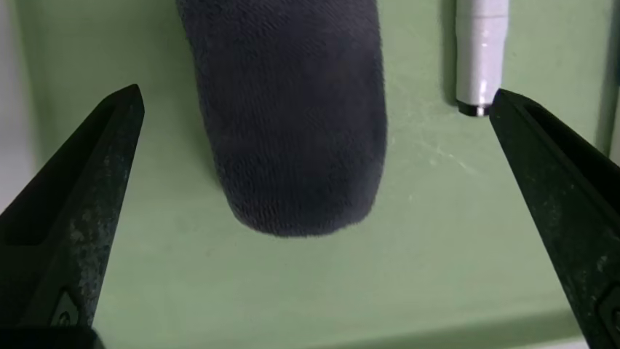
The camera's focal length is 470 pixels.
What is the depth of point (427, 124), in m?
0.185
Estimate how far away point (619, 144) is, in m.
0.190
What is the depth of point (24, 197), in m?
0.082
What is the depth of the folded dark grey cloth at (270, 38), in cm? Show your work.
Actual span ~ 5.3 cm
Edge pixels: (191, 47), (379, 27)
Span in pixels = sqrt((379 - 191)**2 + (47 - 27)**2) = 189 px
Distance from the camera = focal length * actual span / span in pixels = 470 * 5.3 / 189 = 13.2 cm
